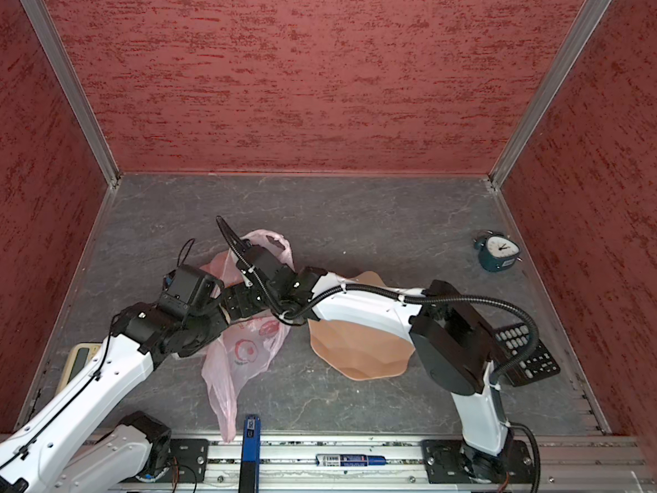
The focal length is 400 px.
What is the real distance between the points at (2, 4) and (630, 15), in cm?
124.7
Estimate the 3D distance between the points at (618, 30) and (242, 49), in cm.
79.8
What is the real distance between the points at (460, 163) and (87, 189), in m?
1.11
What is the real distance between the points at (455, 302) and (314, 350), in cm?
37.9
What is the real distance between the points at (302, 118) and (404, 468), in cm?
83.7
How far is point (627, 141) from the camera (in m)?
0.81
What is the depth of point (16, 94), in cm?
83.4
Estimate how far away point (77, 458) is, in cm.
54.4
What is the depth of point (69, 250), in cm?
103.8
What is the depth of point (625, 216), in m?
0.81
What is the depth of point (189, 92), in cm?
104.6
